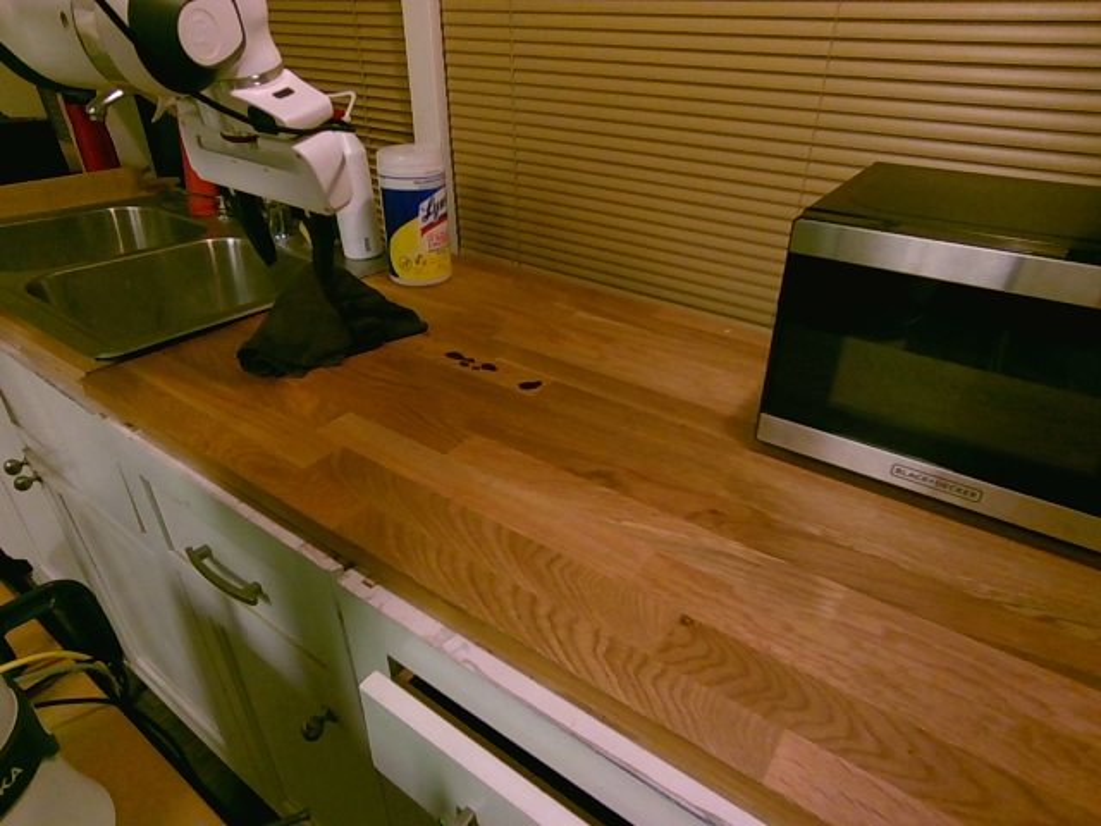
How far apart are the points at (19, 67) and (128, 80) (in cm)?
9.2
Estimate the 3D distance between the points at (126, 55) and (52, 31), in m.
0.058
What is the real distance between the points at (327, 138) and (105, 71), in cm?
18.0
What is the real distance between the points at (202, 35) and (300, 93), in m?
0.115
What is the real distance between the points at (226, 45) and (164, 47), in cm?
5.6
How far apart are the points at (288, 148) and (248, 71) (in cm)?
7.0
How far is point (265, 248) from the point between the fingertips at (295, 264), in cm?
4.1
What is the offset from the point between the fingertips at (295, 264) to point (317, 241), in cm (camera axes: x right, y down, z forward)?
4.5, -1.2, -5.7
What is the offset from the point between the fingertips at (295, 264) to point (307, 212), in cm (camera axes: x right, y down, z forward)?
4.4, -3.5, -8.4
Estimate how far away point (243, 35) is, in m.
0.569
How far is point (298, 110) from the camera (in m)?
0.620
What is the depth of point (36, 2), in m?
0.505
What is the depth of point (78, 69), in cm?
53.1
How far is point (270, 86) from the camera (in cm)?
63.0
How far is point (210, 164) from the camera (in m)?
0.719
